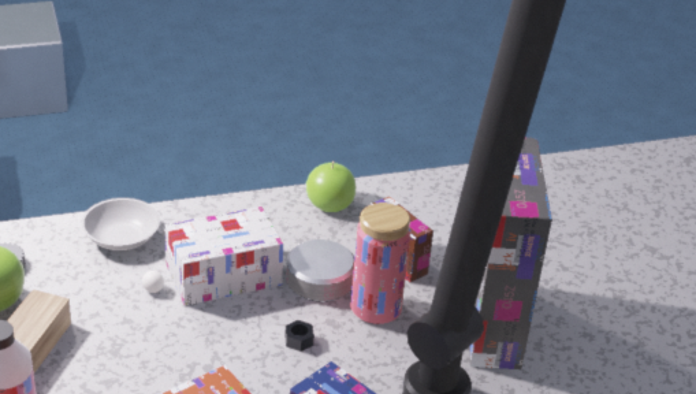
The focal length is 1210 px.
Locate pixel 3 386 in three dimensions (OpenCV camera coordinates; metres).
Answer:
(-0.343, 0.189, 1.193)

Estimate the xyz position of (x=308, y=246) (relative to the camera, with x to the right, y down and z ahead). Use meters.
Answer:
(-0.049, 0.061, 1.482)

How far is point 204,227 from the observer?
144.9 centimetres

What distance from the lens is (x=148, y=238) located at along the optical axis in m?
1.494

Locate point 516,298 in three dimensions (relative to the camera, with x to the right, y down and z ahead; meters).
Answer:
(0.183, 0.111, 1.319)

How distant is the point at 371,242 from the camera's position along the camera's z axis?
135.6cm

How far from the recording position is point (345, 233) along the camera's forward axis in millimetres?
1566

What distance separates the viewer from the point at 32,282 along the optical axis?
1.447 meters

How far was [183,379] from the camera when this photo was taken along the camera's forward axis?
1332 millimetres

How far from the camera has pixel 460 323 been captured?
1.234 meters

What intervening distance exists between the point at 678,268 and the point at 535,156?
1.066ft

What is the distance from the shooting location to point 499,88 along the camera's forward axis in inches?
41.57

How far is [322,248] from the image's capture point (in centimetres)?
148.1
